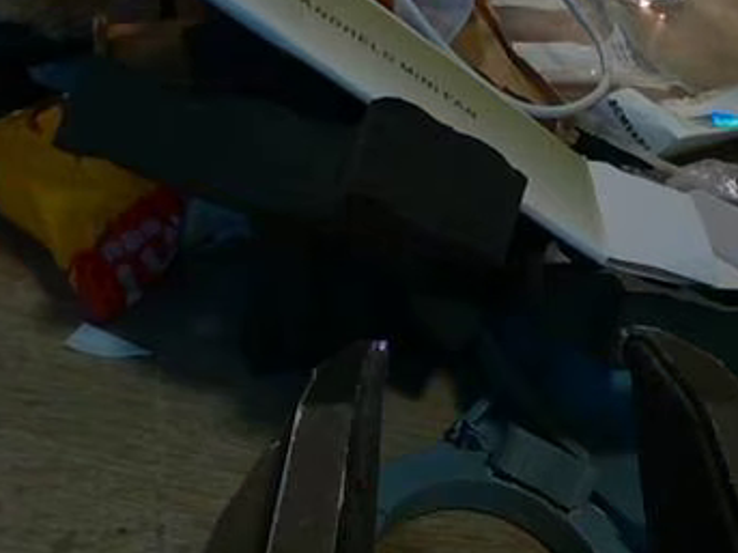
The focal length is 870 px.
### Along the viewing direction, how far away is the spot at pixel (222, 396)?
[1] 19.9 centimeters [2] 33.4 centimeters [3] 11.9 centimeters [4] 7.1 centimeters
[1]

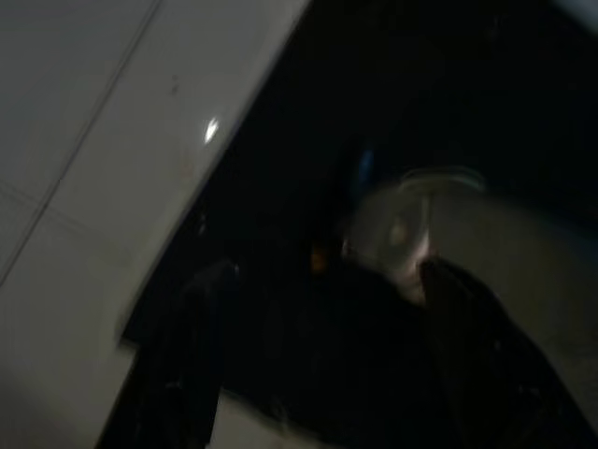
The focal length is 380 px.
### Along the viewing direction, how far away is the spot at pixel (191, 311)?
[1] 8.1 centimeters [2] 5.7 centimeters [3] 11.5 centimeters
[1]

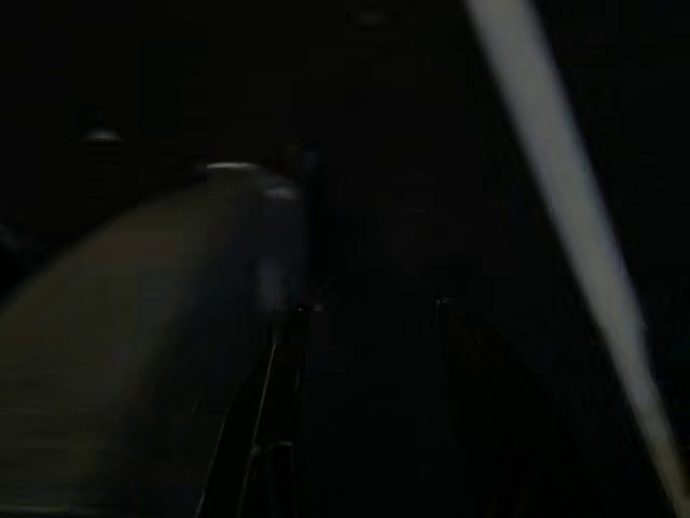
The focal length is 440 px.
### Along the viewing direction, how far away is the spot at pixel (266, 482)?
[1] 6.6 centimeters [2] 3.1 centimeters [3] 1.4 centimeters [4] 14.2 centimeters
[1]

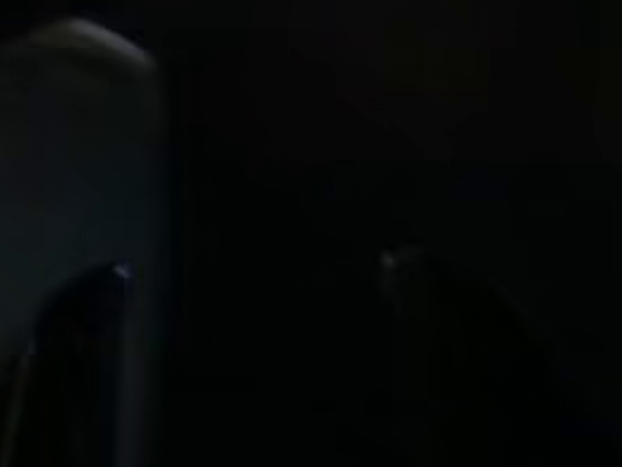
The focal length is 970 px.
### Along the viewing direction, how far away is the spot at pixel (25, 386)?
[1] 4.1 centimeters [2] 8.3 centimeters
[2]

